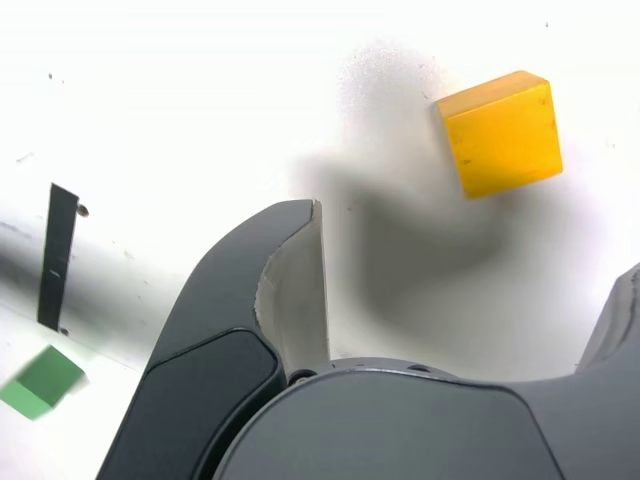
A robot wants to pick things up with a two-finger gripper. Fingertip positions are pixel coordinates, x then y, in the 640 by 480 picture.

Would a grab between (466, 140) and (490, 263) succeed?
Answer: No

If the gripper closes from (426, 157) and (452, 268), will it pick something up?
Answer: No

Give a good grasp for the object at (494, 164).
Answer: [[424, 150], [562, 103]]

